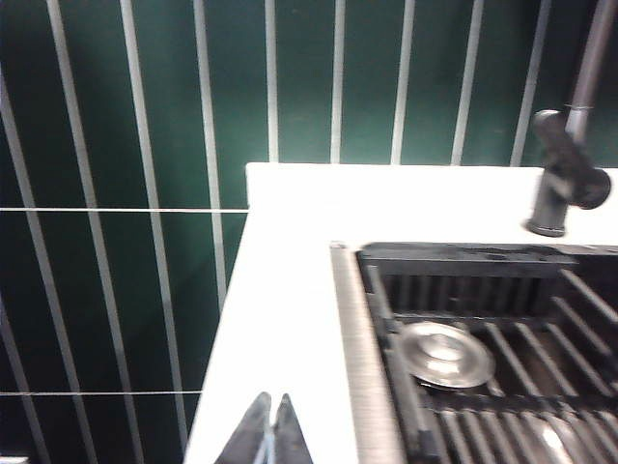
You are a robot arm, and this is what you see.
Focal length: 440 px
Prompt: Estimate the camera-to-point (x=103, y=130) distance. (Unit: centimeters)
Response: 52 centimeters

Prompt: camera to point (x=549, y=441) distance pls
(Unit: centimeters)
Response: 33 centimeters

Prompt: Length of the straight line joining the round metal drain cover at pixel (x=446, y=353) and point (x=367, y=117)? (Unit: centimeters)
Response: 29 centimeters

